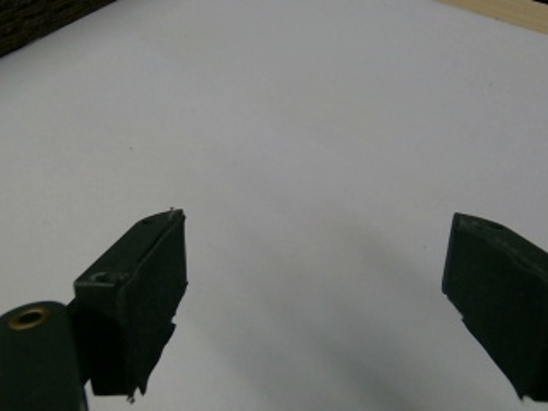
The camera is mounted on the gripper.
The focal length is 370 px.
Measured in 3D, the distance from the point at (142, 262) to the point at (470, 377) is 0.16 m.
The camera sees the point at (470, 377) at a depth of 0.17 m.
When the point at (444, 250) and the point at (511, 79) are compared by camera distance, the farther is the point at (511, 79).
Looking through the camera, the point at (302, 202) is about 0.23 m away.
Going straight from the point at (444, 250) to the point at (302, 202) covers 0.08 m.
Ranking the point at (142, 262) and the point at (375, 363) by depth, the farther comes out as the point at (375, 363).
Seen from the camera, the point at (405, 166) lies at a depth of 0.24 m.
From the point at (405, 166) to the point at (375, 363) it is 0.12 m.
